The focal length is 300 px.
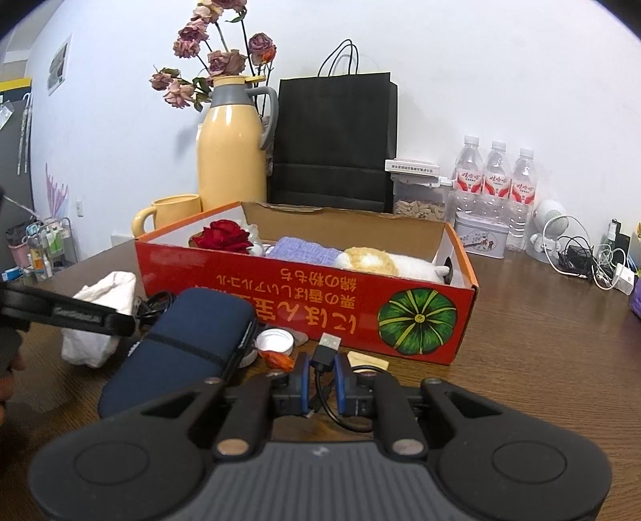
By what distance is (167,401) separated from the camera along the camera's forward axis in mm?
73

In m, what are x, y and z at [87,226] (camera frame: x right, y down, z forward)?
(-1.282, -0.344, 1.230)

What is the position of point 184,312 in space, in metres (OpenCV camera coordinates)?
(-0.101, 0.018, 0.204)

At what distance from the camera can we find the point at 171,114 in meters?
0.79

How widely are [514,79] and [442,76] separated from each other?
0.17 m

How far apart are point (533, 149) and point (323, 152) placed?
1.563 feet

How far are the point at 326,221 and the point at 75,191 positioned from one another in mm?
1640

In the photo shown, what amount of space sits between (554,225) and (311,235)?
1.659 ft

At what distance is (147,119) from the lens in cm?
83.0

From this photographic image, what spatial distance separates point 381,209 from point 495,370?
1.353 ft

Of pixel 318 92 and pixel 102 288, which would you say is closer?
pixel 102 288

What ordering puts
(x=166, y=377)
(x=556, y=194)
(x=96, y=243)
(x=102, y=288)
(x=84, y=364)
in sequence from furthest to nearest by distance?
(x=96, y=243), (x=556, y=194), (x=102, y=288), (x=84, y=364), (x=166, y=377)

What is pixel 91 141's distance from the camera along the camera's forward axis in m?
0.99

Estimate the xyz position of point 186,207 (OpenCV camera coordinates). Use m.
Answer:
(-0.243, -0.147, 0.483)

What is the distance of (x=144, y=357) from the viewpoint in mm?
164

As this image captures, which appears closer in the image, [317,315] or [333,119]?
[317,315]

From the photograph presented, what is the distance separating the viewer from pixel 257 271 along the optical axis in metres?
0.24

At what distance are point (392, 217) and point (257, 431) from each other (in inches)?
15.31

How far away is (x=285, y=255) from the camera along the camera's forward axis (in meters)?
0.34

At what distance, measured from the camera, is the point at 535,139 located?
1.550 feet

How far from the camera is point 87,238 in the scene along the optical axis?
4.166 ft

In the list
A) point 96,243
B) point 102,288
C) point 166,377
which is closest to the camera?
point 166,377

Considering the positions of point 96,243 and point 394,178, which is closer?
point 394,178
